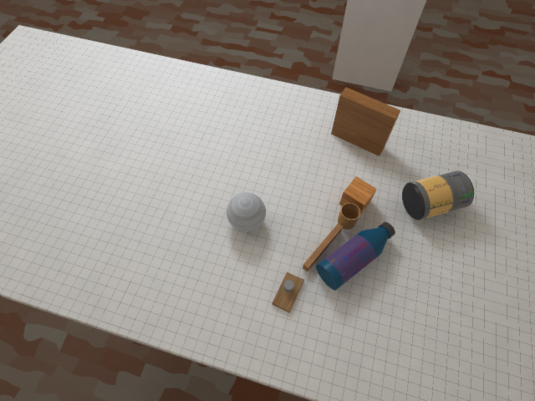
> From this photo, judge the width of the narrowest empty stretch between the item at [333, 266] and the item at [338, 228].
About 1 cm
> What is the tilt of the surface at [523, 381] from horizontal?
About 0 deg
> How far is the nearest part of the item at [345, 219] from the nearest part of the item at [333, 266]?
About 2 cm
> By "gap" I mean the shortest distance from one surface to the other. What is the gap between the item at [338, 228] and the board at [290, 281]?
About 2 cm
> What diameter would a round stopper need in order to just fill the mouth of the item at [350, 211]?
About 3 cm
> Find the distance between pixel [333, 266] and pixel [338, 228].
About 10 cm
